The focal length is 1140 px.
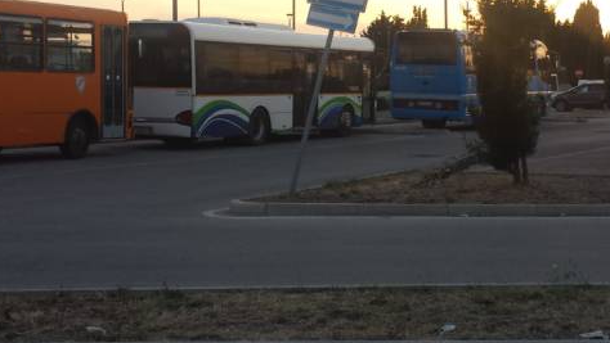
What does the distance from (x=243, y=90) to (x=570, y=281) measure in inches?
845

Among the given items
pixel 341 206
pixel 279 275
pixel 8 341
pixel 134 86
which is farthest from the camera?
pixel 134 86

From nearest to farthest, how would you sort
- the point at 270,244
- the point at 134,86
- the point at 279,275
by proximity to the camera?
the point at 279,275, the point at 270,244, the point at 134,86

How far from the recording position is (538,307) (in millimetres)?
7470

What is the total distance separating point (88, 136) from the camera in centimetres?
2509

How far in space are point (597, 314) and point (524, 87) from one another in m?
8.66

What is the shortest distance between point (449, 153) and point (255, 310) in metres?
18.7

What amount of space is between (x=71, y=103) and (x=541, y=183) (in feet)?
38.1

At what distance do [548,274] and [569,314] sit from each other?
6.63ft

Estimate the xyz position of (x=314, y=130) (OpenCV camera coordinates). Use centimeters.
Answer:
(30, -126, 3477)

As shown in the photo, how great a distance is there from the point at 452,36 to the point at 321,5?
21021mm

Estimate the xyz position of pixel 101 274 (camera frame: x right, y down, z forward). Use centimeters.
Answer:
(-168, 85, 970)

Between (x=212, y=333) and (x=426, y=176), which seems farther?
(x=426, y=176)

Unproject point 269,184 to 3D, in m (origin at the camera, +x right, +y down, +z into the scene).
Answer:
(-0.57, 0.21, 18.73)

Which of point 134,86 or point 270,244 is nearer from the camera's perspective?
point 270,244

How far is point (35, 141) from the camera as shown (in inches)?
923

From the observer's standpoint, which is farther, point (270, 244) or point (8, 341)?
point (270, 244)

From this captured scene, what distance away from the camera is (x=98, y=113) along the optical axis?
82.9ft

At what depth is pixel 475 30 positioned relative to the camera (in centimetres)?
1598

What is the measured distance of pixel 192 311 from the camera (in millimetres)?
7602

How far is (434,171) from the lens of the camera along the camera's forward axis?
1684 centimetres

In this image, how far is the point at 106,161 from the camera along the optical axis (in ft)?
80.2

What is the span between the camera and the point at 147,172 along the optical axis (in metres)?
21.3
